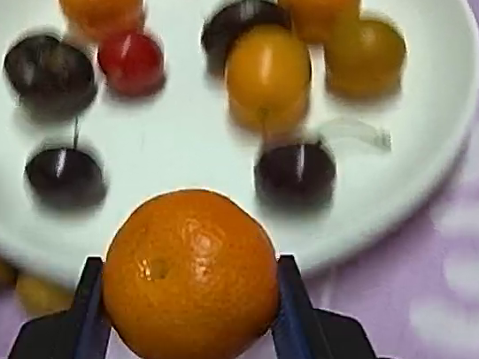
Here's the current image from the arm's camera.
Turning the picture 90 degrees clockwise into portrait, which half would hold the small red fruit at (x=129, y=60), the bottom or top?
top
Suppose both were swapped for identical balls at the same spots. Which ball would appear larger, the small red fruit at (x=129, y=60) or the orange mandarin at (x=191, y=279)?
the orange mandarin
